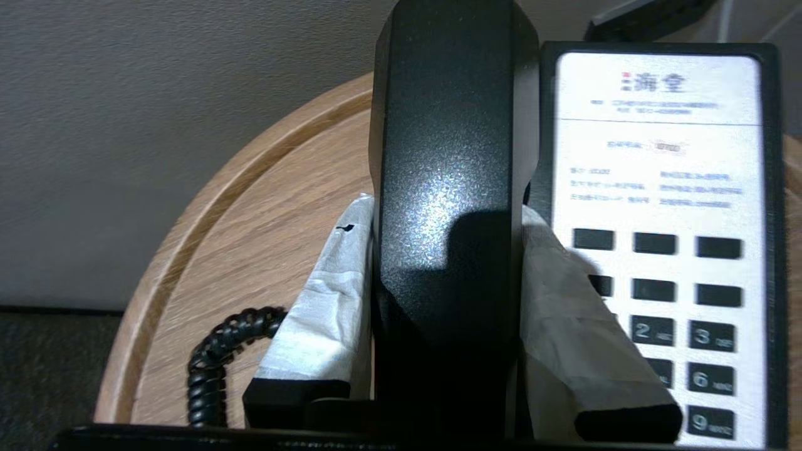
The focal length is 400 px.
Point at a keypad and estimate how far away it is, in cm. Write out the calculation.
Position in the image: (657, 188)
Edge pixels: (574, 249), (766, 248)
Size in pixels = √((766 - 574)² + (249 - 248)²) = 192 px
True size ≈ 6.7 cm
Depth = focal length × true size / size in pixels = 400 × 6.7 / 192 = 14.0 cm
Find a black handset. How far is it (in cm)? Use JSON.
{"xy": [452, 125], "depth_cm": 9.1}
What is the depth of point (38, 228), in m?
0.39
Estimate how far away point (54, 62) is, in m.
0.24
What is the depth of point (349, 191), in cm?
22.0
